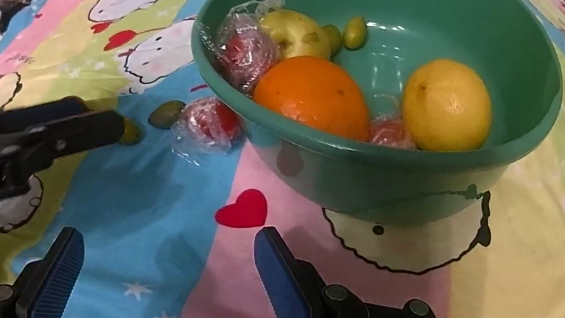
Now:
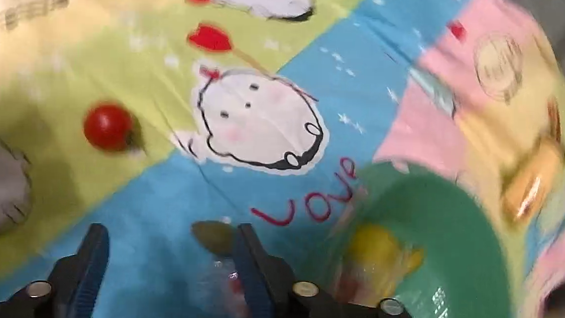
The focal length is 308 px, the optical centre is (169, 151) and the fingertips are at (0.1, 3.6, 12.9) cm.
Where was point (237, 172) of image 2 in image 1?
[168, 81]
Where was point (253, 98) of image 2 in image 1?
[161, 43]
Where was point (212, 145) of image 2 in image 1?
[144, 80]
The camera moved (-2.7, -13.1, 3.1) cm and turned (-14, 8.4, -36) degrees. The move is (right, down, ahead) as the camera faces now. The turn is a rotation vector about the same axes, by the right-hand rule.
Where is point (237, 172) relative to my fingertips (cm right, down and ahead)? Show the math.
Same point in image 1: (168, 81)
Lens distortion: small
Without the rotation = (168, 81) rotated by (14, -8.4, 36) degrees = (193, 0)
Shift in y = 0 − 172 = -172 px
Pixels from centre = 0 − 151 = -151 px
Depth = (focal length × move down − pixels from centre × move ahead) / shift = (308 × (-13.1) − (-151) × 3.1) / (-172) = (-4034.8 − (-468.1)) / (-172) = -3566.7 / (-172) = 20.7 cm
Right of the camera = (x − centre x) × depth / focal length = (237 − 169) × 20.7 / 308 = 4.6 cm
Down from the camera = (y − centre y) × depth / focal length = (172 − 151) × 20.7 / 308 = 1.4 cm
From the fingertips = (right, down, depth) − fingertips = (4.6, 1.4, 20.7) − (0.1, 3.6, 12.9) = (4.5, -2.2, 7.8) cm
Between the fingers? no
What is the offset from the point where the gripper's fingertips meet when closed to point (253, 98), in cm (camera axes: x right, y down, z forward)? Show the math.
Same point in image 1: (161, 43)
Lens distortion: small
Without the rotation = (161, 43) rotated by (14, -8.4, 36) degrees = (213, -42)
Shift in y = -42 − 98 = -140 px
Pixels from centre = -42 − 151 = -193 px
Depth = (focal length × move down − pixels from centre × move ahead) / shift = (308 × (-13.1) − (-193) × 3.1) / (-140) = (-4034.8 − (-598.3)) / (-140) = -3436.5 / (-140) = 24.5 cm
Right of the camera ≈ 6.9 cm
Down from the camera ≈ -4.3 cm
From the fingertips = (right, down, depth) − fingertips = (6.9, -4.3, 24.5) − (0.1, 3.6, 12.9) = (6.8, -7.9, 11.6) cm
Between the fingers? no
